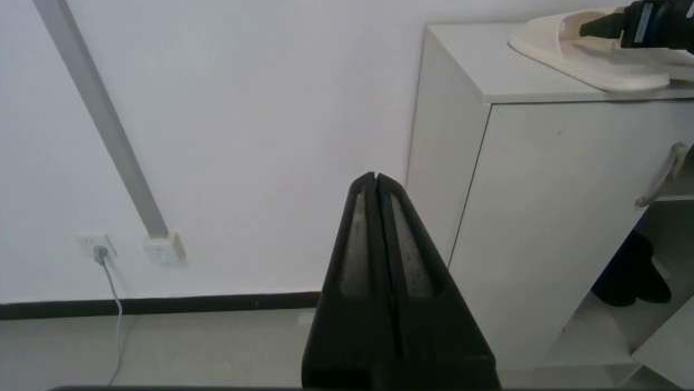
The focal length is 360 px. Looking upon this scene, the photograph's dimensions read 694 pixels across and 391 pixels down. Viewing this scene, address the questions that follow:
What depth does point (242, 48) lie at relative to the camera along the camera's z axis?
1.879 feet

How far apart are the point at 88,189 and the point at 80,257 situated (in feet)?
0.74

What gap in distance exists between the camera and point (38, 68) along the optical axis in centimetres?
58.2

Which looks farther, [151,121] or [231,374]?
[231,374]

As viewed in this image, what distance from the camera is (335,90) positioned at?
2.044 ft

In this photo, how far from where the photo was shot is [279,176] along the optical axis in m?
0.73

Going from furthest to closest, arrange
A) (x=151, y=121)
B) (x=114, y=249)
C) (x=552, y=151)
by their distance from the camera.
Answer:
1. (x=114, y=249)
2. (x=151, y=121)
3. (x=552, y=151)

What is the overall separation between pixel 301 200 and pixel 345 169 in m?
0.12

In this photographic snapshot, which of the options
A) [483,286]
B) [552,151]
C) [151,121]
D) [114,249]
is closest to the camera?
[552,151]

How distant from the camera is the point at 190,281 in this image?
91.5 centimetres

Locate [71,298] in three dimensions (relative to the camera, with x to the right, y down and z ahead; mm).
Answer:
(-721, 269, 946)

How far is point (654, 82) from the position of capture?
13.70 inches

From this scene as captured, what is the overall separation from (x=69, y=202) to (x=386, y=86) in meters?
0.68

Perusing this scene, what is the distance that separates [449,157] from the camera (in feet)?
1.53

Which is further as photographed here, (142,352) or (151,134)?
(142,352)

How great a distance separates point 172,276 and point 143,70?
0.52m

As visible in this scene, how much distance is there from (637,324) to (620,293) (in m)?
0.20

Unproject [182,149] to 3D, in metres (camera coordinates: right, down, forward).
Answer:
(-0.305, -0.086, 0.678)

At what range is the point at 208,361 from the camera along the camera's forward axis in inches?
35.31

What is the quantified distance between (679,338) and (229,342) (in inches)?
37.85

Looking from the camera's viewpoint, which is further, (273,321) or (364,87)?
(273,321)

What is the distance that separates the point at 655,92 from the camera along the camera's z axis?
1.149 ft

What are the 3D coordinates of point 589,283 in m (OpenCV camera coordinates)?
(0.367, 0.134, 0.549)
